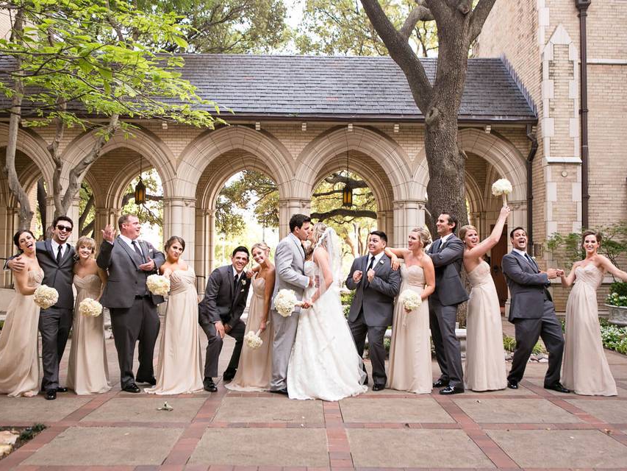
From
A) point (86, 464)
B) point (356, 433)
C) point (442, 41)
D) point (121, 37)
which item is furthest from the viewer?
point (121, 37)

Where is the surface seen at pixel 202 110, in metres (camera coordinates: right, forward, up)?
(-2.22, 11.22, 2.49)

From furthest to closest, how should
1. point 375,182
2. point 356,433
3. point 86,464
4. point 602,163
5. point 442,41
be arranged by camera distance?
point 375,182 → point 602,163 → point 442,41 → point 356,433 → point 86,464

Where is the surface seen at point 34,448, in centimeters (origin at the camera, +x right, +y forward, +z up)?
(-207, 416, -158)

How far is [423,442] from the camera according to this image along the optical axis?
433 centimetres

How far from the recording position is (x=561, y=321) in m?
11.8

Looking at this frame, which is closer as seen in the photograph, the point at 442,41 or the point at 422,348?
the point at 422,348

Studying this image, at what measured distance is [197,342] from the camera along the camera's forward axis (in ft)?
20.0

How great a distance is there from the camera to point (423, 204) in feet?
45.6

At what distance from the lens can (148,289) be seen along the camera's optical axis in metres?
6.12

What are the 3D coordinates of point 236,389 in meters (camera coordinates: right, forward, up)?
(-0.84, 6.13, -1.68)

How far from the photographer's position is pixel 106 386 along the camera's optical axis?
6047mm

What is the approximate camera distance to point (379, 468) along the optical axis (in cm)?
378

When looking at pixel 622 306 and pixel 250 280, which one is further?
pixel 622 306

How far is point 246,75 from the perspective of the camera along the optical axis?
1458 centimetres

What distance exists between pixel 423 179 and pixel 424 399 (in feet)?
28.4

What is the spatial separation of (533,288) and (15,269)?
18.0 feet

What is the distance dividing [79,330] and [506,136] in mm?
11151

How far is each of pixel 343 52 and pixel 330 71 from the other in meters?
10.2

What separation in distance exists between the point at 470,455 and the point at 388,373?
2.23m

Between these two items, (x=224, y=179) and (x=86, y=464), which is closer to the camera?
(x=86, y=464)

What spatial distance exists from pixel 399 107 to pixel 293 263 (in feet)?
27.9

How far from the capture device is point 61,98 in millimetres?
11588
